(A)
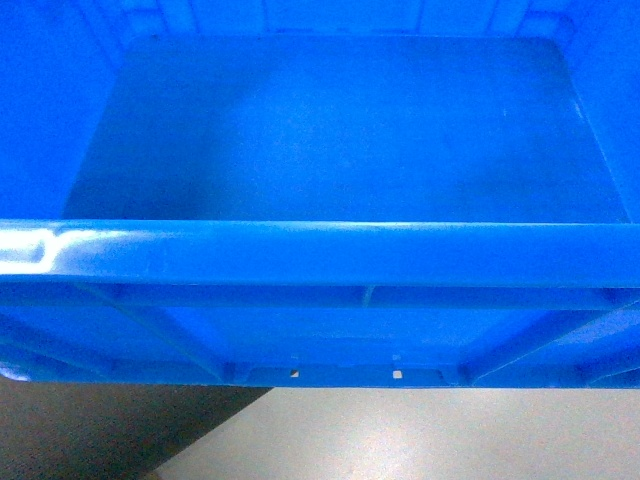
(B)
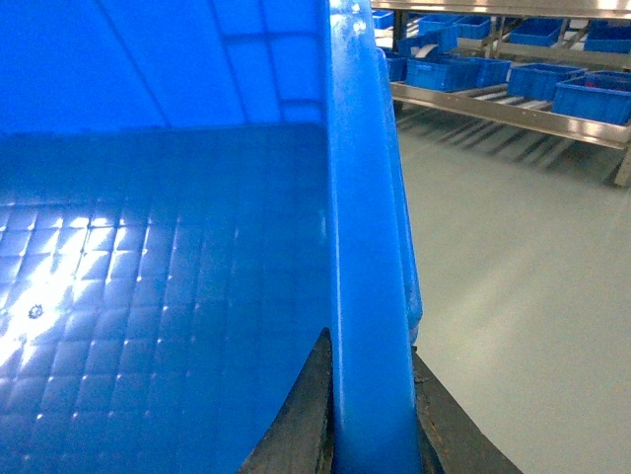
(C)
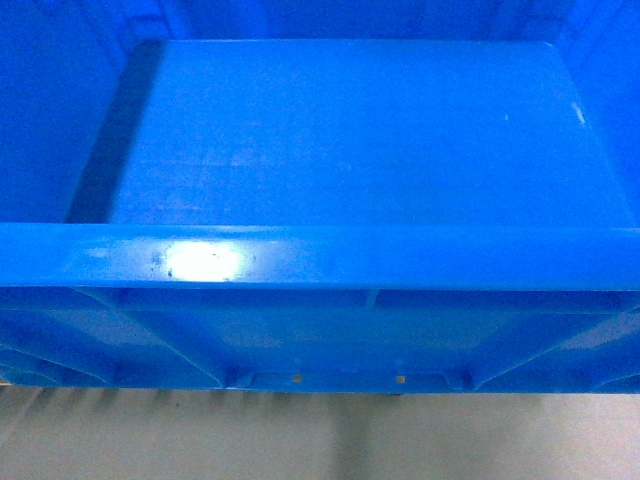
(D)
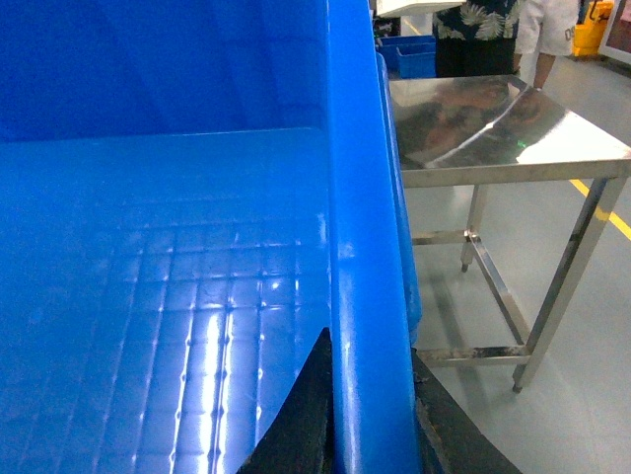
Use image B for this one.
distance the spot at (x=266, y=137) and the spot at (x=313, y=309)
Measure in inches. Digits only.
5.6
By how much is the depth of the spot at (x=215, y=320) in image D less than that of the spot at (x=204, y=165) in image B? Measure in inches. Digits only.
2.0
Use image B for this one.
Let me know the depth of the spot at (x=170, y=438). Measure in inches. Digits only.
8.4
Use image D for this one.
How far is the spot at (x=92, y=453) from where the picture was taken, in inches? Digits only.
8.3
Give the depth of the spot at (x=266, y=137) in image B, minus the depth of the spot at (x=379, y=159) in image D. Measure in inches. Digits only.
8.1
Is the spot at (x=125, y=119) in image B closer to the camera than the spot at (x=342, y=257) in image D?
nope
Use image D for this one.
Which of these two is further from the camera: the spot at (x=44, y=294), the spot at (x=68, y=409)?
spot at (x=44, y=294)
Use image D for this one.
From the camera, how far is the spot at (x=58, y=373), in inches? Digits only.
9.2
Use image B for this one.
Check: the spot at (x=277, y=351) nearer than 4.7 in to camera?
nope
